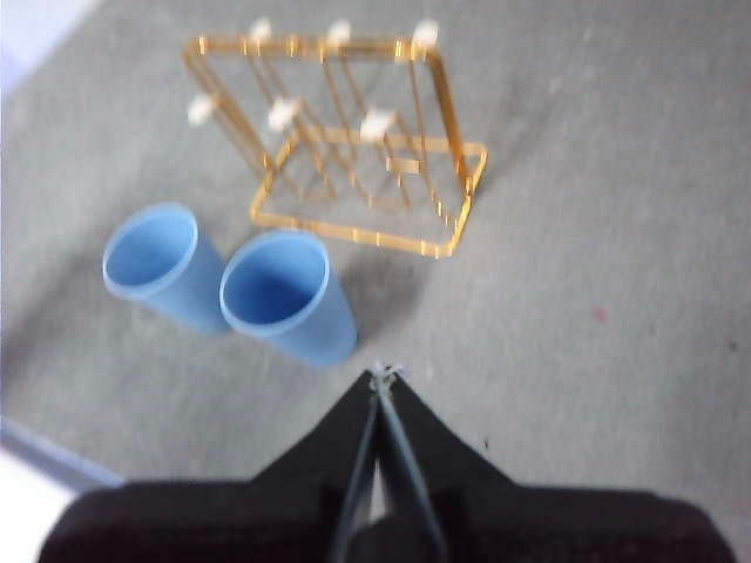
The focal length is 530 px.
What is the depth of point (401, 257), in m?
0.482
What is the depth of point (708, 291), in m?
0.395
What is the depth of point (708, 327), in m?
0.382
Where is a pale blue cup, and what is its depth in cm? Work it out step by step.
Location: (283, 298)
Edges: (257, 238), (309, 364)
Size in the image = sqrt((309 - 257)**2 + (364 - 238)**2) = 136 px
Physical size ~ 11.0 cm
Distance = focal length * physical size / size in the image = 530 * 11.0 / 136 = 42.9 cm
